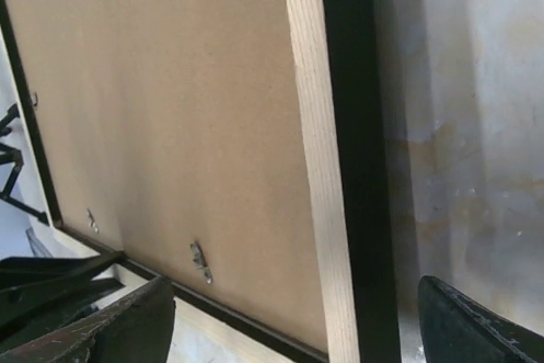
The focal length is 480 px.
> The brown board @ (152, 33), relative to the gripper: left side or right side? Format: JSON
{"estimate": "left"}
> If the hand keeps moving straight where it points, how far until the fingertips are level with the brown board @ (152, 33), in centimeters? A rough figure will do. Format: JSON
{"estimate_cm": 14}
